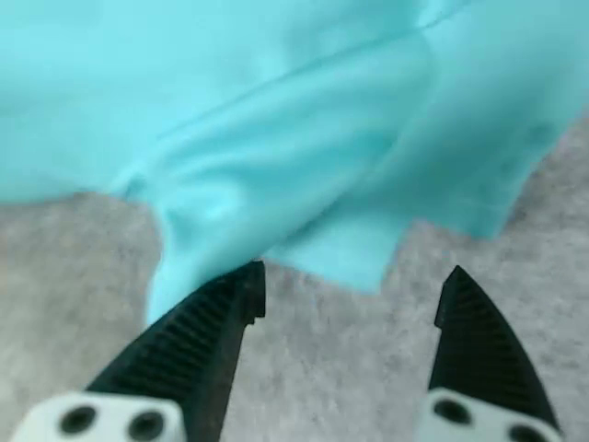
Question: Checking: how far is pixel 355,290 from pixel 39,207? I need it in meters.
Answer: 0.107

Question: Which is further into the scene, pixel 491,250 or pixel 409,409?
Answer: pixel 409,409

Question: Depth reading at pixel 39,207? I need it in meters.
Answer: 0.132

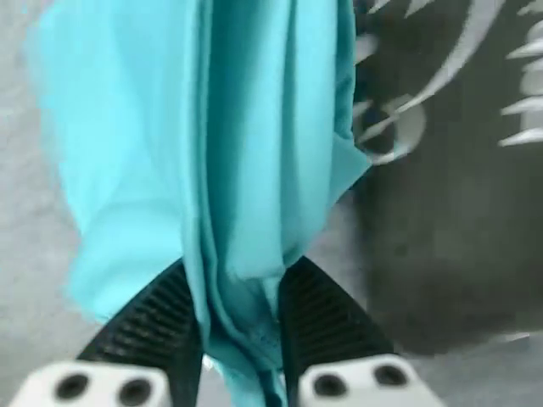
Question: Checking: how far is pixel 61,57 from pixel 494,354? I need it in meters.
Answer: 0.276

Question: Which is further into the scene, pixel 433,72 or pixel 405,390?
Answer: pixel 433,72

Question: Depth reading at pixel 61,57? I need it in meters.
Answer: 0.186

